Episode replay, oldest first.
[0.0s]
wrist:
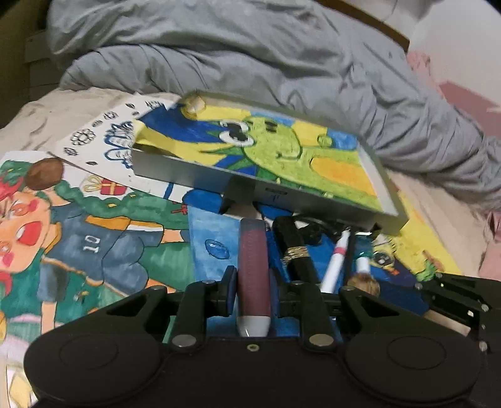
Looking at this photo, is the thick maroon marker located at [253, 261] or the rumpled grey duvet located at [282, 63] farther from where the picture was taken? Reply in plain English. The rumpled grey duvet.
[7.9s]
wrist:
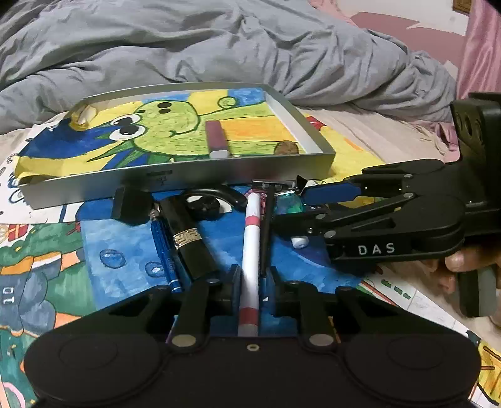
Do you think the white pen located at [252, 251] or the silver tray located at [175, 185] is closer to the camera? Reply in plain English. I'd say the white pen.
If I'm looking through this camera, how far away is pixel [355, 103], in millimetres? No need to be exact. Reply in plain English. Its depth is about 511 mm.
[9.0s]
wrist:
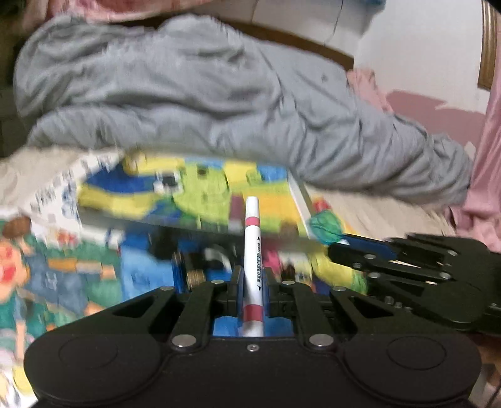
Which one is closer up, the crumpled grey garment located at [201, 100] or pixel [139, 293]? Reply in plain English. The closer one is pixel [139, 293].
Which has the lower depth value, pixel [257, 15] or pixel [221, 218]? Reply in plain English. Pixel [221, 218] sits closer.
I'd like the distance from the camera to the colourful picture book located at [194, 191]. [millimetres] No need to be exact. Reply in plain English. Estimated at 403 mm.
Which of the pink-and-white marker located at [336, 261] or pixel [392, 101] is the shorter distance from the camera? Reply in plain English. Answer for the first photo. The pink-and-white marker located at [336, 261], by the look of it.
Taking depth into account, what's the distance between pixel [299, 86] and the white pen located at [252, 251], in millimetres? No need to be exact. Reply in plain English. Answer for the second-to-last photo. Close to 387 mm.
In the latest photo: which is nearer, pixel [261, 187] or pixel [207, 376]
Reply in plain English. That would be pixel [207, 376].
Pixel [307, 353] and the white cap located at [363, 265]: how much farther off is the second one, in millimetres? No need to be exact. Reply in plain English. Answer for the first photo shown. My estimate is 160 mm.
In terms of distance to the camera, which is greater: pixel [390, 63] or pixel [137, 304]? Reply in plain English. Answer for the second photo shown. Pixel [390, 63] is the farther one.
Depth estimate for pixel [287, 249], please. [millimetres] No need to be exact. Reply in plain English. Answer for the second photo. It's 185 mm away.
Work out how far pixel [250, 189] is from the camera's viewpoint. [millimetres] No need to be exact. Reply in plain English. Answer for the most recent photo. It's about 450 mm away.
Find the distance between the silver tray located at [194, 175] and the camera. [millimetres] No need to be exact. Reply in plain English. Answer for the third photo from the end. Around 241 mm.
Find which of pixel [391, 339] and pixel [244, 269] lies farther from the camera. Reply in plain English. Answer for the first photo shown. Pixel [244, 269] is further away.
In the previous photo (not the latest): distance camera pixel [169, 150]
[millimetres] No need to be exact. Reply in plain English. The camera is 263 mm from pixel [169, 150].
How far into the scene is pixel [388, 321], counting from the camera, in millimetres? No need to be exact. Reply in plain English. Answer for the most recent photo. I'd say 61 mm.
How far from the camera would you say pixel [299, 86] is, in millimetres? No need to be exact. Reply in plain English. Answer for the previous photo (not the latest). Around 410 mm.
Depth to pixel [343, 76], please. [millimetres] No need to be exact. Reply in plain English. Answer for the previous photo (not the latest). Around 403 mm.
